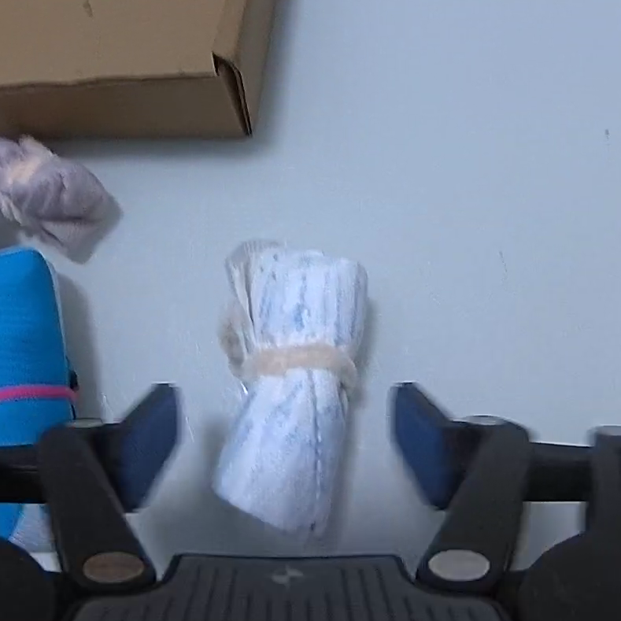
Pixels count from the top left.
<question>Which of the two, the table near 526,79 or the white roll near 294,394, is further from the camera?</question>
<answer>The table.</answer>
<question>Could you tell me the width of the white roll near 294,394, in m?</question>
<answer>0.032 m.</answer>
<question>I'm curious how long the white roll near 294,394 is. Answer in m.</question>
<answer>0.076 m.</answer>
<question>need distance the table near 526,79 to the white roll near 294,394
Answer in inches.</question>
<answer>6.4 in.</answer>
